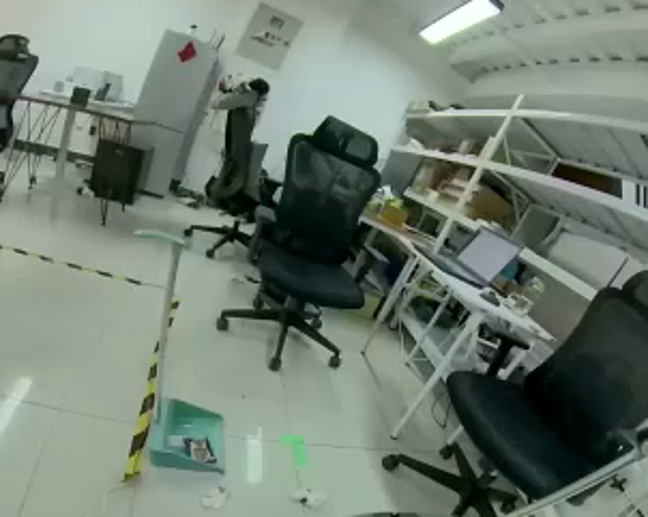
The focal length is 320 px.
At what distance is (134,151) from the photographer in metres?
2.837

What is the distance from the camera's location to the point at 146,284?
6.084ft

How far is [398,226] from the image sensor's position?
8.182 feet

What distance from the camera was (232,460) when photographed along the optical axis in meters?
0.971

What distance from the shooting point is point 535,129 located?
223.3 centimetres

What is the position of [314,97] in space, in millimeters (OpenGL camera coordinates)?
(-147, 1844, -3800)

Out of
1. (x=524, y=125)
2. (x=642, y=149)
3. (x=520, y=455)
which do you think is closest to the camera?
(x=520, y=455)

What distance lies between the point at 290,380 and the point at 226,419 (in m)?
0.435

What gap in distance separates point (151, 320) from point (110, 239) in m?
1.026

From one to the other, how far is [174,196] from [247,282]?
6.591ft

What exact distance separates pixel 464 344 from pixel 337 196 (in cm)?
106.0

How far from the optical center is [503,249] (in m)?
1.485

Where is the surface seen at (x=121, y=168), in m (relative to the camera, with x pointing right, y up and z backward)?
(-1.780, 0.866, -2.837)

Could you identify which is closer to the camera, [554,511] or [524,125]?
[554,511]

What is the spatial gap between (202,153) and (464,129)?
9.208 ft

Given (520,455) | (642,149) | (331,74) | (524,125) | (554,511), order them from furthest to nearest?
(331,74), (524,125), (642,149), (554,511), (520,455)

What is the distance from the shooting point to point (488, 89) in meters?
3.697

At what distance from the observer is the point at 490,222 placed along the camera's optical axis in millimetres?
2418

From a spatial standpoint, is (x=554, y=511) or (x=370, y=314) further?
(x=370, y=314)

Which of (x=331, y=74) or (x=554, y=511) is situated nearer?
(x=554, y=511)

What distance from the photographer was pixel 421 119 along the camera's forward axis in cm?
378.8

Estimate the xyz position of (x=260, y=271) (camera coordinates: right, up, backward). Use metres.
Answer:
(-0.276, -0.051, -1.455)

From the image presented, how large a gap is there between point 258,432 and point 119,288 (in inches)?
45.11
